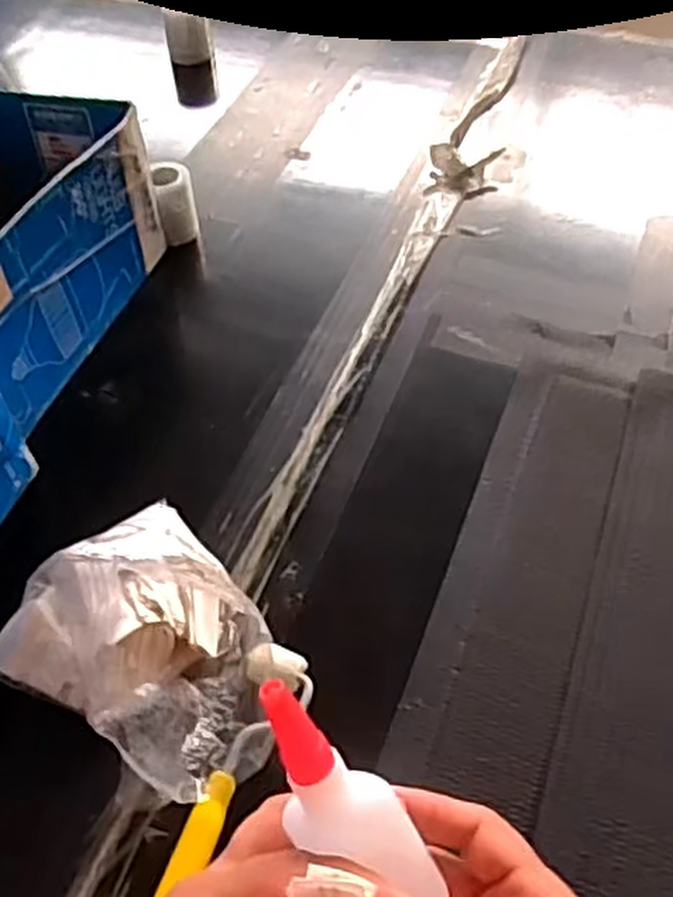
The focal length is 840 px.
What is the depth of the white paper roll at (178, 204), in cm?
82.1
